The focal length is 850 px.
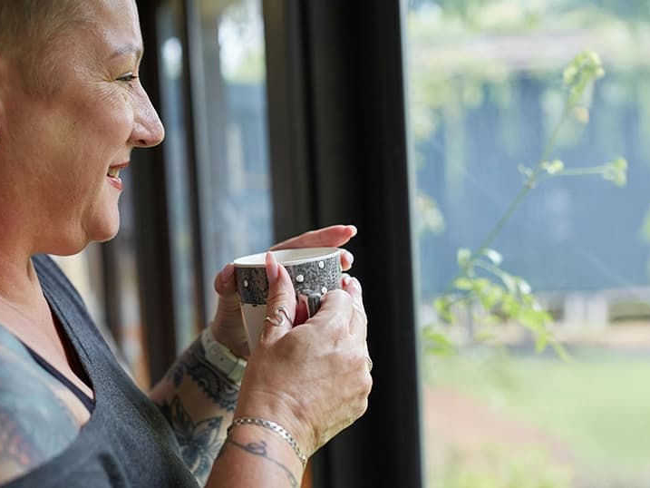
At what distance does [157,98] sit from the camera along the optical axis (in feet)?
8.63

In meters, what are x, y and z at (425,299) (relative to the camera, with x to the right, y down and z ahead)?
(0.16, 0.09, 1.37)

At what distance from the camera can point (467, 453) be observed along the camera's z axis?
1.38m

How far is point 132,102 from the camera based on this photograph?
890mm

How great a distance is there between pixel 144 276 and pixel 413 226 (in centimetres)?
158

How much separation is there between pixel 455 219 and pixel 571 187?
243 millimetres

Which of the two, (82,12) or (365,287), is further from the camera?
(365,287)

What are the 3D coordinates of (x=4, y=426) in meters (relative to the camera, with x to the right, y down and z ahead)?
(-0.25, 0.14, 0.65)

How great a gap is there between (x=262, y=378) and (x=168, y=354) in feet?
6.38

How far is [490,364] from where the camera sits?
131 centimetres

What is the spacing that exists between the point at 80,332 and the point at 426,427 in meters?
0.63

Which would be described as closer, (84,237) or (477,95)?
(84,237)

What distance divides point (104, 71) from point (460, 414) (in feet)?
2.71

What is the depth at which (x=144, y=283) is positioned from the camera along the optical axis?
2741 mm

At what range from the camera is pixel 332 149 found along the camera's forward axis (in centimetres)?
137

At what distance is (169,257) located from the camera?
2.65 m

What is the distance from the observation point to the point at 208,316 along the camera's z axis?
245 cm

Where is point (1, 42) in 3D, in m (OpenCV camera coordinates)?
(-0.31, -0.19, 0.79)

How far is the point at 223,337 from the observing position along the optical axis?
115cm

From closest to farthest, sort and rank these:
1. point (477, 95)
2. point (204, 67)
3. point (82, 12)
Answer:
point (82, 12)
point (477, 95)
point (204, 67)

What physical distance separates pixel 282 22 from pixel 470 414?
0.70 meters

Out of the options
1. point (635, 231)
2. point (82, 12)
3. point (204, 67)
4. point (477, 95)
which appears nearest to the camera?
point (82, 12)

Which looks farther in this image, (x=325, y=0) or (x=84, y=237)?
(x=325, y=0)
